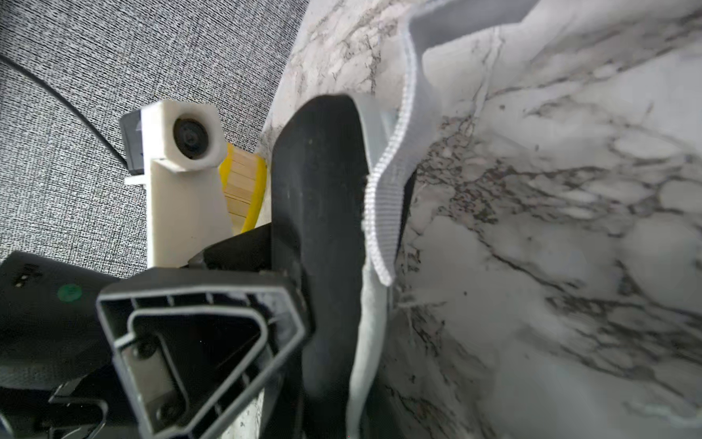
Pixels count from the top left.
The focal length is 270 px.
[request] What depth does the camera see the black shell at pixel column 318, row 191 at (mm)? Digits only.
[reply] 67
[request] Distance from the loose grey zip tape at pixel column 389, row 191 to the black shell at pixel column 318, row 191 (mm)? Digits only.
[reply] 18
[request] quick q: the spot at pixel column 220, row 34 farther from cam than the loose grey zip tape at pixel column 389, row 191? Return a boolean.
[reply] true
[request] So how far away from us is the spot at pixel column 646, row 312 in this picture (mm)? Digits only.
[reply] 74
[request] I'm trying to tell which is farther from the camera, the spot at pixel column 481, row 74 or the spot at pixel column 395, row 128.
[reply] spot at pixel column 481, row 74
